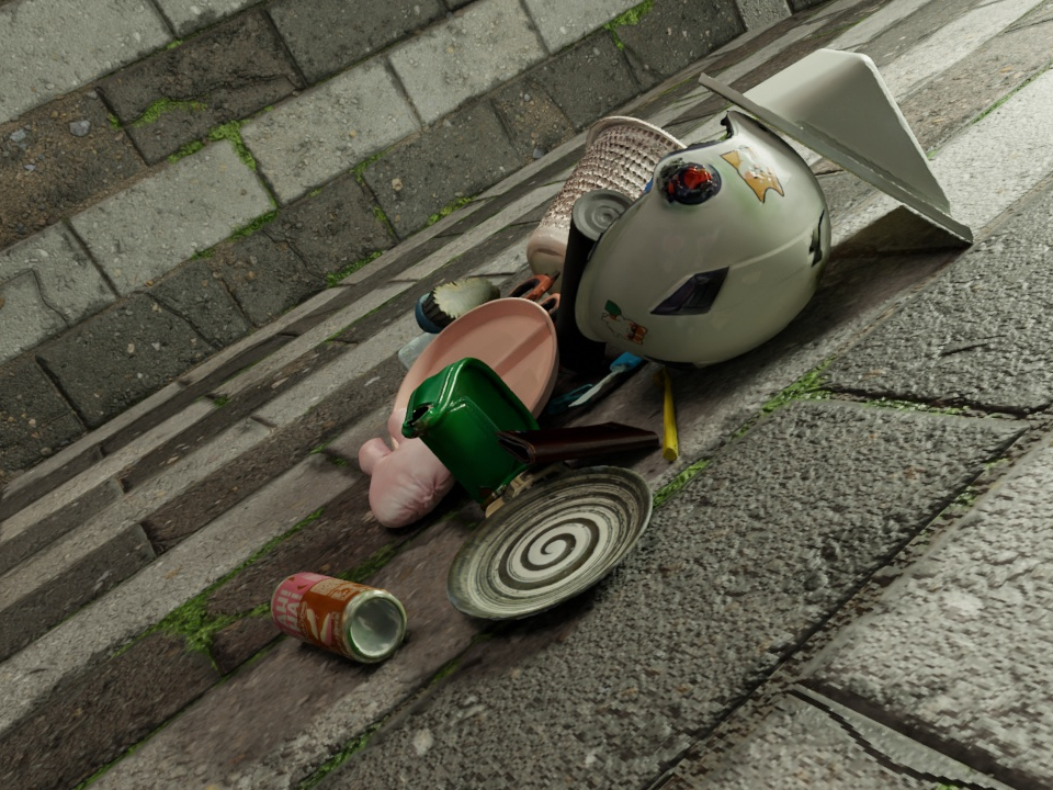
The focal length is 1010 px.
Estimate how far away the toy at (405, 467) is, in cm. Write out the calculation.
Edge pixels: (365, 442), (429, 513)
Real size ≈ 10.0 cm
Size in pixels = √((429 − 365)² + (513 − 442)²) = 96 px
Depth = focal length × real size / size in pixels = 1010 × 10.0 / 96 = 105.2 cm
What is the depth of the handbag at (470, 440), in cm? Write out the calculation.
Edge pixels: (426, 379), (521, 474)
Real size ≈ 12.7 cm
Size in pixels = √((521 − 426)² + (474 − 379)²) = 134 px
Depth = focal length × real size / size in pixels = 1010 × 12.7 / 134 = 95.7 cm
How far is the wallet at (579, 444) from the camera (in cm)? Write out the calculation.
Edge pixels: (506, 450), (658, 436)
Real size ≈ 13.8 cm
Size in pixels = √((658 − 506)² + (450 − 436)²) = 153 px
Depth = focal length × real size / size in pixels = 1010 × 13.8 / 153 = 91.1 cm
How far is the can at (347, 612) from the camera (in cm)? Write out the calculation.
Edge pixels: (272, 598), (405, 635)
Real size ≈ 11.5 cm
Size in pixels = √((405 − 272)² + (635 − 598)²) = 138 px
Depth = focal length × real size / size in pixels = 1010 × 11.5 / 138 = 84.2 cm
